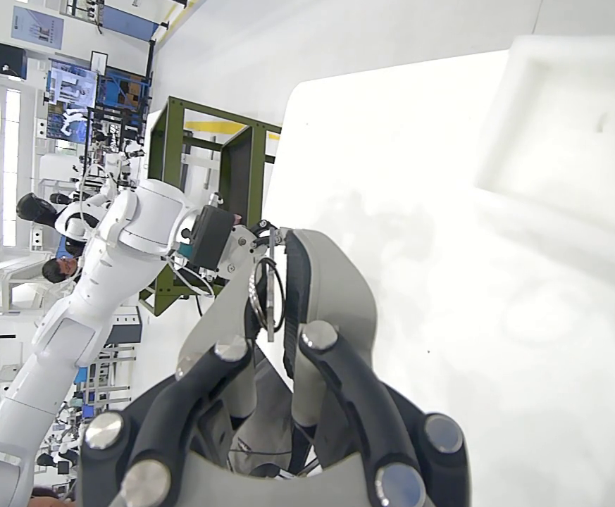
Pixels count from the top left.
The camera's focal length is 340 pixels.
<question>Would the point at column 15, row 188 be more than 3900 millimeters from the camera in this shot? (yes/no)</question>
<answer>Yes</answer>
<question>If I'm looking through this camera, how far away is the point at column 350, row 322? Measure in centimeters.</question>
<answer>I'd say 9 centimeters.</answer>
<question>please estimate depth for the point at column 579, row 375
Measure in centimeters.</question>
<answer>Somewhere near 30 centimeters.</answer>
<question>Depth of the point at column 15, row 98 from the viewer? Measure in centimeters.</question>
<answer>Roughly 507 centimeters.</answer>
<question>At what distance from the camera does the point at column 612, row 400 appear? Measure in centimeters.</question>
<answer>27 centimeters from the camera.</answer>
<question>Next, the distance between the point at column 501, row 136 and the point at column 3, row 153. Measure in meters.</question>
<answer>I'd say 7.34 meters.</answer>
